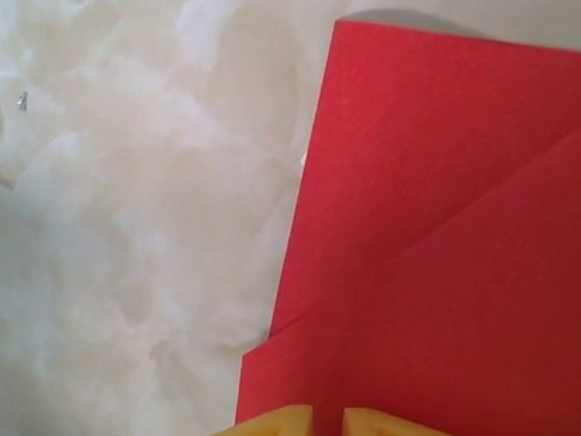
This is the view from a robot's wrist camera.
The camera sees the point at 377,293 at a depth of 3.4 inches.
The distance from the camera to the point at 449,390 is 3.2 inches.
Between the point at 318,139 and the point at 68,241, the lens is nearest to the point at 318,139.
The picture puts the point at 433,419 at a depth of 3.2 inches.
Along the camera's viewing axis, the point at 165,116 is 4.4 inches out.
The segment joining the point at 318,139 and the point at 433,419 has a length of 1.9 inches.
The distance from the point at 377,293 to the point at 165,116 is 2.2 inches.
